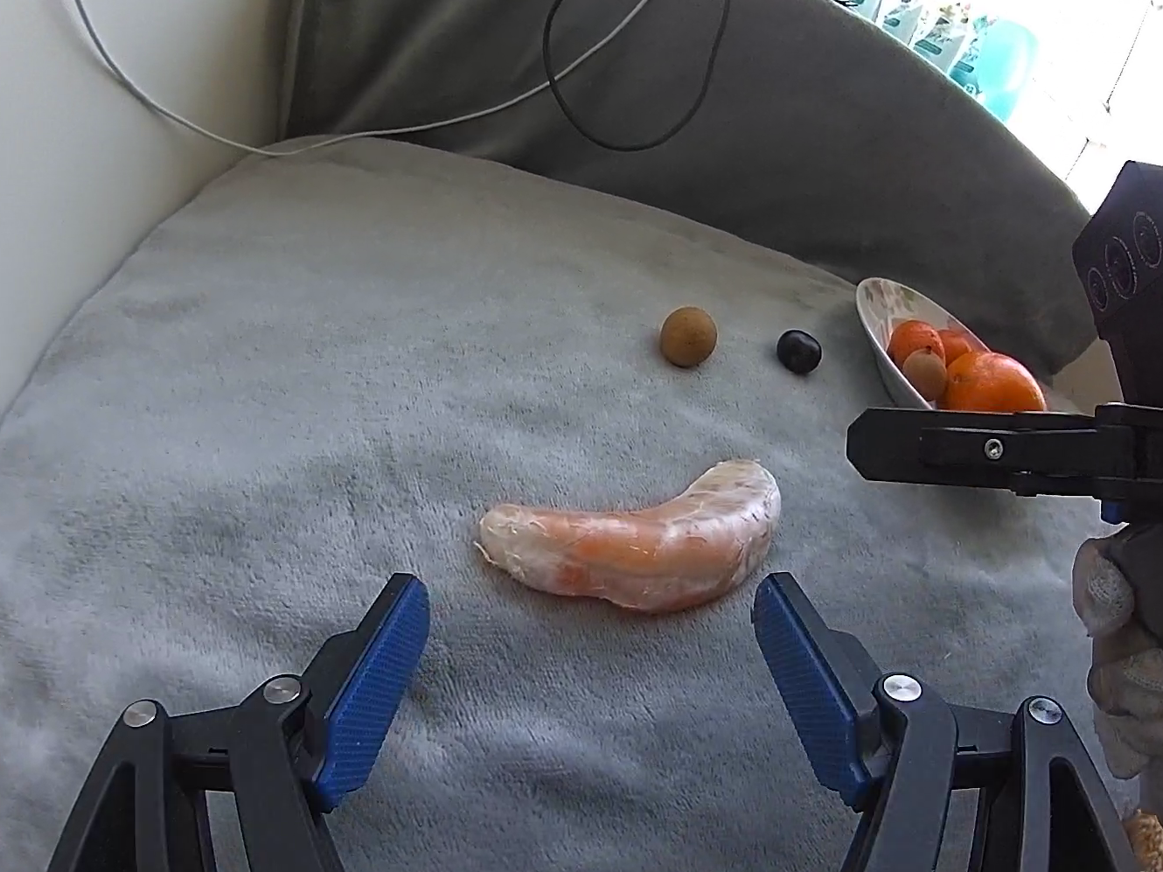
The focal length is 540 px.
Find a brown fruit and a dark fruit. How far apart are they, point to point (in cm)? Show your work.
Brown fruit: at (687, 331), depth ≈ 22.6 cm
Dark fruit: at (799, 352), depth ≈ 25.2 cm
Gap across the image ≈ 6.3 cm
Depth gap = 25.2 − 22.6 = 2.6 cm
Straight-line distance = √(gap across the image² + depth gap²) = √(6.3² + 2.6²) = 6.8 cm
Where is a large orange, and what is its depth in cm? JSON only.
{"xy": [984, 383], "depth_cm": 22.3}
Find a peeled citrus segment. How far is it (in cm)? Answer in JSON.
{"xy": [682, 553], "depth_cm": 13.8}
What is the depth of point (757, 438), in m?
0.217
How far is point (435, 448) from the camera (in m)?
0.162
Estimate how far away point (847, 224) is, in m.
0.366
